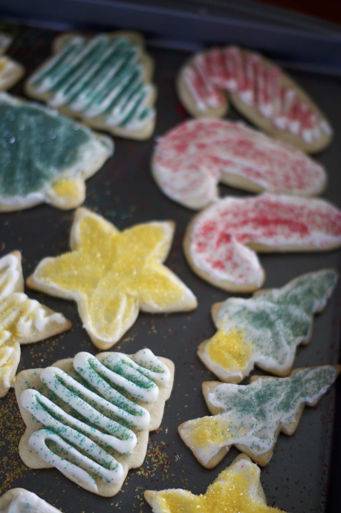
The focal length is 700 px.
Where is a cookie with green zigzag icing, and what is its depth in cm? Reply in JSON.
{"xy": [93, 415], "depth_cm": 29.0}
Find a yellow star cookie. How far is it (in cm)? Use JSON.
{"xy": [114, 276], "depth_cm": 32.9}
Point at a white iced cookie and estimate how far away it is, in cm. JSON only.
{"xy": [230, 162], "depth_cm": 38.3}
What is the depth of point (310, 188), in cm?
38.7
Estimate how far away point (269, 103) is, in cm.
41.5
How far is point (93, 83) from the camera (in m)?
0.398
